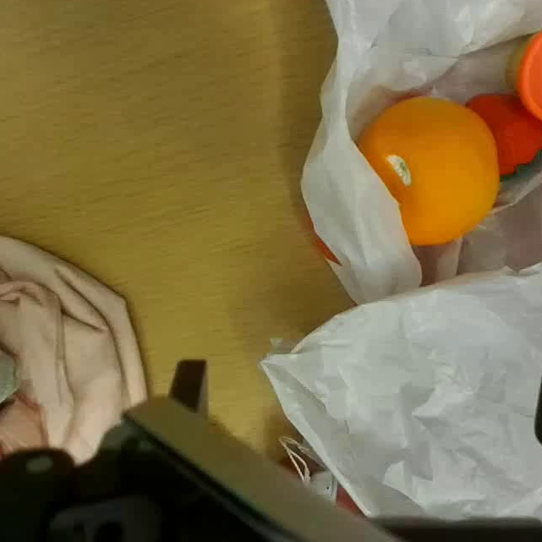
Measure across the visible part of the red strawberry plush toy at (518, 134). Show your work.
True span ≈ 4.1 cm
Opposite edges: (498, 94), (531, 160)
Apparent span = sqrt((531 - 498)^2 + (160 - 94)^2) = 74 px
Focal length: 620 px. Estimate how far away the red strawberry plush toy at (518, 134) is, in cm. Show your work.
Distance = focal length * true span / apparent span = 620 * 4.1 / 74 = 34.4 cm
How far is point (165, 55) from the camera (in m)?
0.366
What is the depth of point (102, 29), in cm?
36.5
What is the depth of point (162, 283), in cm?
42.4
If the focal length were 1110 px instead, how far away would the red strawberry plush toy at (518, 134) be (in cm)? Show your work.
Distance = focal length * true span / apparent span = 1110 * 4.1 / 74 = 61.5 cm
